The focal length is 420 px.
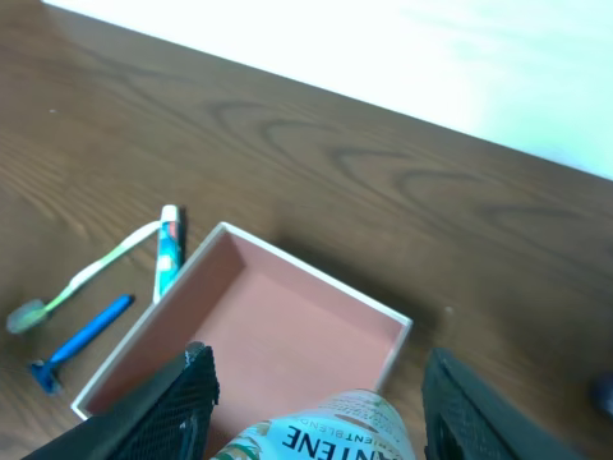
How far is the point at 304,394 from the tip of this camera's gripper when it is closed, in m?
0.313

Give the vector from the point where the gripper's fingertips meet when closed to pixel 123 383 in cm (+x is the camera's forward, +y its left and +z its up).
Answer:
(24.7, 15.2, -9.2)

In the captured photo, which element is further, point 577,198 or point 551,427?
point 577,198

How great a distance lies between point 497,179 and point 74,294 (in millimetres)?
506

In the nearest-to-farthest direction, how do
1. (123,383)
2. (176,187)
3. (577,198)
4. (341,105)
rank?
(123,383), (577,198), (176,187), (341,105)

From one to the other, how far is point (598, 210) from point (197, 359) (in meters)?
0.511

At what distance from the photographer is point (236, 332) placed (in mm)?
424

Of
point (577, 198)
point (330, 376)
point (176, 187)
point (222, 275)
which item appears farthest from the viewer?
point (176, 187)

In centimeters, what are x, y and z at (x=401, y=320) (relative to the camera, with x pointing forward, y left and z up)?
(32.5, -7.5, -7.1)

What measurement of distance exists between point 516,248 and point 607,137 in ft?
0.498

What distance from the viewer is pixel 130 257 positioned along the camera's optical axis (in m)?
0.486

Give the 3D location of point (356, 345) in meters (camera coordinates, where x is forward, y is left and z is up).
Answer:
(0.403, -0.049, -0.112)

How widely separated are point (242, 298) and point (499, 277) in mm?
271

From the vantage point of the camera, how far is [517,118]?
47.1 cm

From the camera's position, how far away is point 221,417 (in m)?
0.383

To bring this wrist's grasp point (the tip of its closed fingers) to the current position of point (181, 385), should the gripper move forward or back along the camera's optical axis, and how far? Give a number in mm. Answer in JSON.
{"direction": "back", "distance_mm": 20}

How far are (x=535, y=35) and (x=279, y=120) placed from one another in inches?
12.65

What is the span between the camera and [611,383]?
0.338 metres

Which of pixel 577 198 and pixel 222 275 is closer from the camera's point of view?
pixel 222 275

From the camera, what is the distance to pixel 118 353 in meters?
0.330

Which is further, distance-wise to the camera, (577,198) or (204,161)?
(204,161)

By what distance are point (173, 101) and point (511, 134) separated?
0.472 m

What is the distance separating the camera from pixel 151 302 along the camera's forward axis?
1.483 feet

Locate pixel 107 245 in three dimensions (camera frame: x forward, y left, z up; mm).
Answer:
(498, 237, -19)

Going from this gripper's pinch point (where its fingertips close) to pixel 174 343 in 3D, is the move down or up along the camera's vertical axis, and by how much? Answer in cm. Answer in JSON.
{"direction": "down", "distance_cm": 7.3}

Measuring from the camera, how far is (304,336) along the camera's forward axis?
414 millimetres

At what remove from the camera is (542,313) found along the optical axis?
1.319ft
